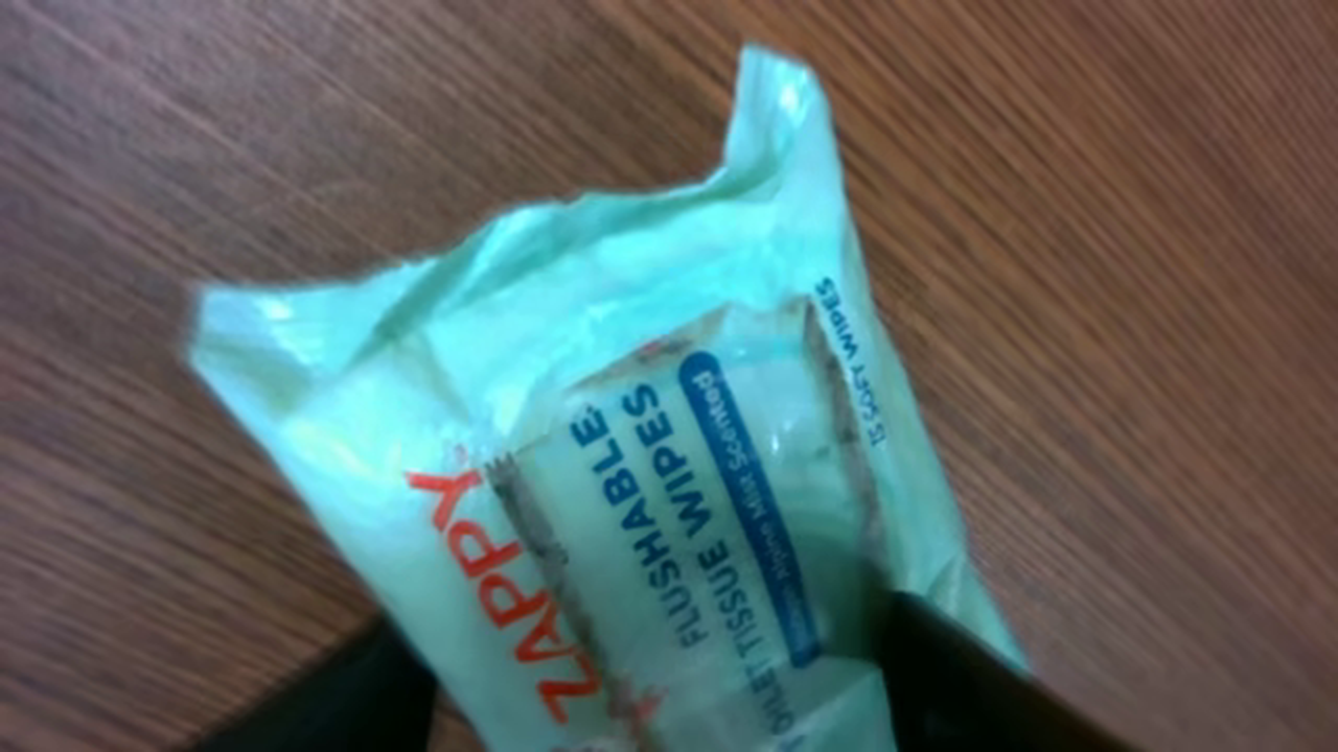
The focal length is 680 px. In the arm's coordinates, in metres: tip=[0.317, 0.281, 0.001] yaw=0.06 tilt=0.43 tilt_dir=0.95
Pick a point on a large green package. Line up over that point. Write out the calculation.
Large green package: pixel (582, 418)
Where the gripper would land: (661, 622)
Error right in the image ≈ -0.012 m
Error up in the image ≈ 0.032 m
Image right, in the arm's axes = (cos(yaw), sin(yaw)) = (cos(0.06), sin(0.06)) = (0.998, 0.060)
Image up, in the arm's axes = (-sin(yaw), cos(yaw)) = (-0.060, 0.998)
Move = error right * image right + error up * image up = -0.012 * (0.998, 0.060) + 0.032 * (-0.060, 0.998) = (-0.014, 0.031) m
Target = tip + move = (0.317, 0.281) + (-0.014, 0.031) = (0.303, 0.312) m
Length of the move = sqrt((-0.014)^2 + 0.031^2) = 0.034 m
Lined up to begin with (within 0.02 m)? 0.034 >= 0.02, so no
